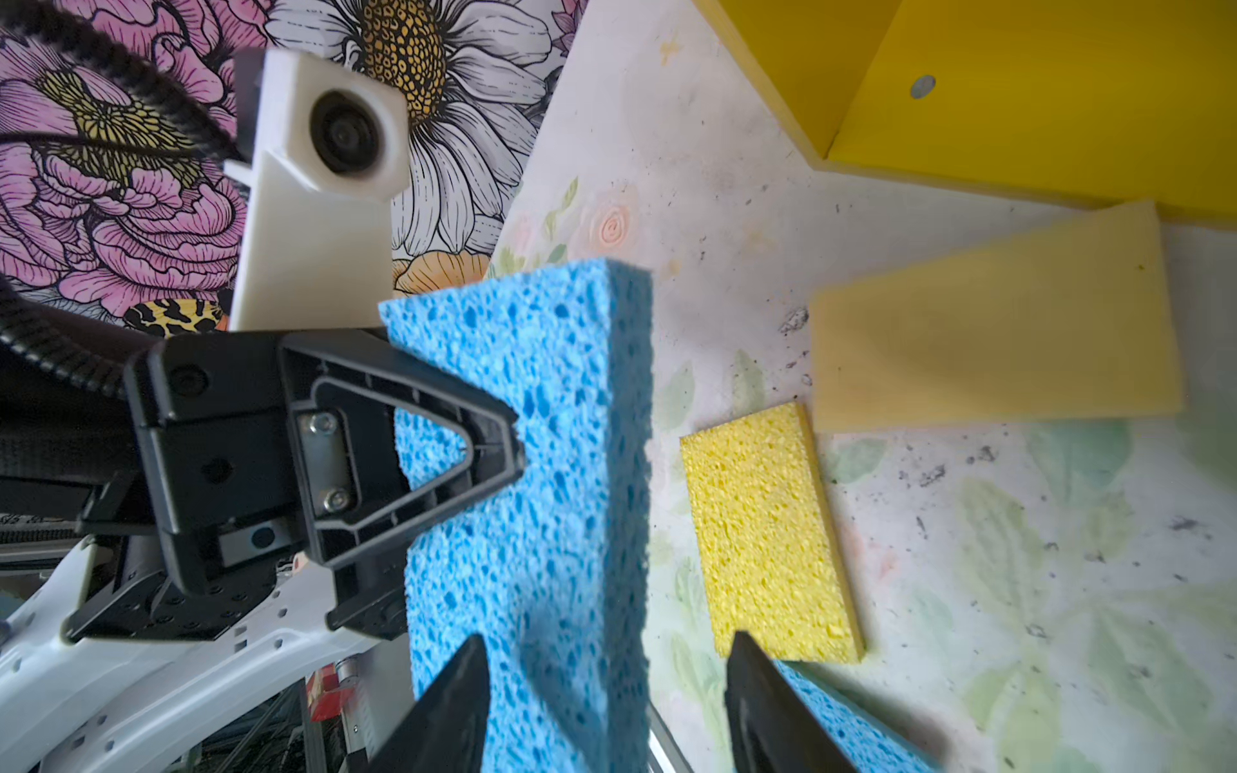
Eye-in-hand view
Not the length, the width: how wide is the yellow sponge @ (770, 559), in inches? 3.0 in
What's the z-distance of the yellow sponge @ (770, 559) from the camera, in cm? 23.2 cm
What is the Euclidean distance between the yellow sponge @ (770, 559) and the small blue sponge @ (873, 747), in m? 0.082 m
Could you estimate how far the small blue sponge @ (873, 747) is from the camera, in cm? 18.9 cm
